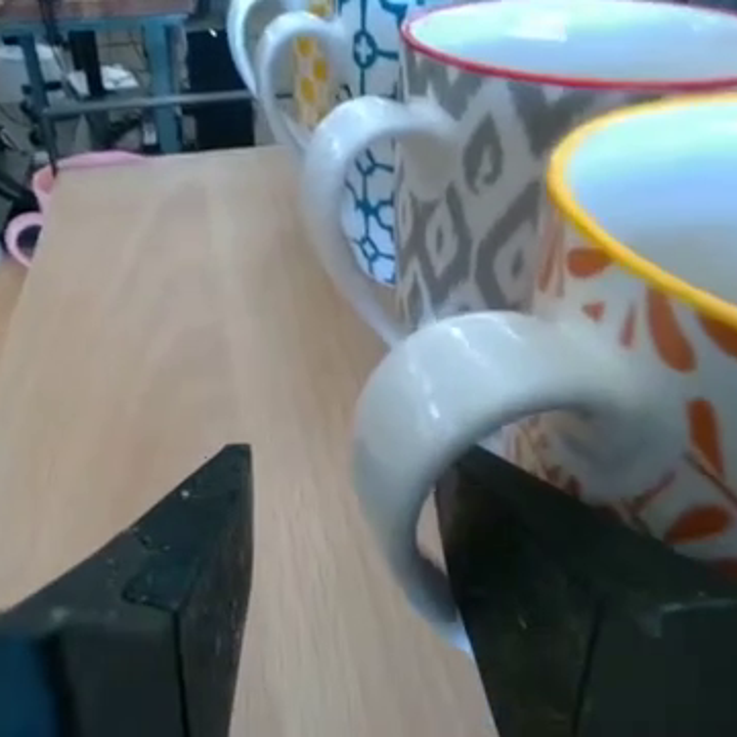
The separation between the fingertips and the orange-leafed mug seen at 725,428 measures 0.056 m.
